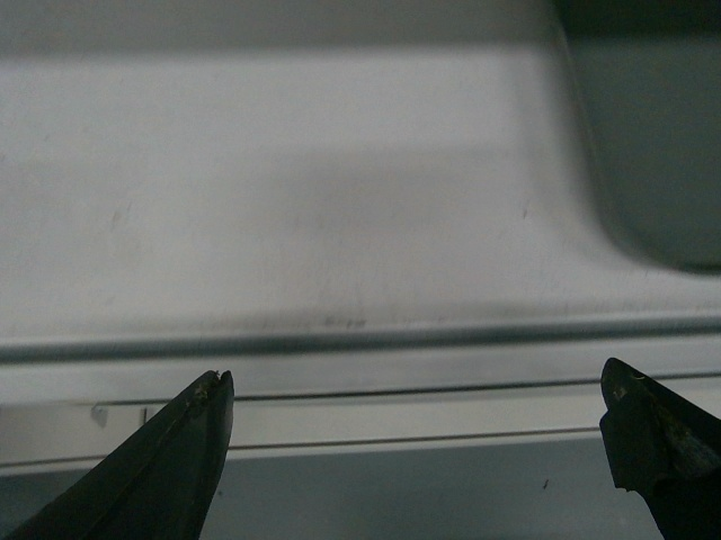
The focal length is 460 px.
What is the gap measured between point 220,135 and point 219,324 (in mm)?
78

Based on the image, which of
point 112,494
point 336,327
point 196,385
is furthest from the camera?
point 336,327

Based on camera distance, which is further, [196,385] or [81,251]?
[81,251]

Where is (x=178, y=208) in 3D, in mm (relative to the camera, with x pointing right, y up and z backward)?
(-73, 26, -171)

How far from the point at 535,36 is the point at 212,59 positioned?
140mm

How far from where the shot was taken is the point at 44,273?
0.536 ft

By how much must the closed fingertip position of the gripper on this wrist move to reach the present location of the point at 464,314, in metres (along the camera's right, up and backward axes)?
(0.024, 0.010, -0.060)

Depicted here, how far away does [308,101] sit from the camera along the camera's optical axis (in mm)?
188

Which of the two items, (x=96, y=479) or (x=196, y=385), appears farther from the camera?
(x=196, y=385)

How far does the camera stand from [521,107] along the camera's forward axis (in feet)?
0.607

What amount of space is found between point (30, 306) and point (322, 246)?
106mm

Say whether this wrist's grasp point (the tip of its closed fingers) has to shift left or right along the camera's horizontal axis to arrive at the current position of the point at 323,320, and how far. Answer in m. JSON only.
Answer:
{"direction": "left", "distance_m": 0.026}

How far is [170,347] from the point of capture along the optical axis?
0.157m

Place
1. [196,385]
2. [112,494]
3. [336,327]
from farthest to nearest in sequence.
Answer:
[336,327]
[196,385]
[112,494]

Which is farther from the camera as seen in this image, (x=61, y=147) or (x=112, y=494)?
(x=61, y=147)

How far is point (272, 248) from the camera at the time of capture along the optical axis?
167mm

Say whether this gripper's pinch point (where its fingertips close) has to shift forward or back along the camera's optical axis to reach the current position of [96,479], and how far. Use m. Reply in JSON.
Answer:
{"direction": "back", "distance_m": 0.033}

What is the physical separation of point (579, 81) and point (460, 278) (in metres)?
0.101

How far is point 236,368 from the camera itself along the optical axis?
0.511 ft

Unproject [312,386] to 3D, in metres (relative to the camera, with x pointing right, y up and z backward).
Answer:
(-0.021, -0.038, -0.161)

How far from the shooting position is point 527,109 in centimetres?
18.5

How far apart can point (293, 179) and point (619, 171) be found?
0.124 meters

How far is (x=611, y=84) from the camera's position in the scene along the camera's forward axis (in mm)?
185

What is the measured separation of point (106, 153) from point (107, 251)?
0.139 feet

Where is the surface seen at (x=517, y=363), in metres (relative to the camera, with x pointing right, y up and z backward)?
(0.051, -0.030, -0.158)

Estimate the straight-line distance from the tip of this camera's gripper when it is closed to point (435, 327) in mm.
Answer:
62

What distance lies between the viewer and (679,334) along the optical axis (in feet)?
0.520
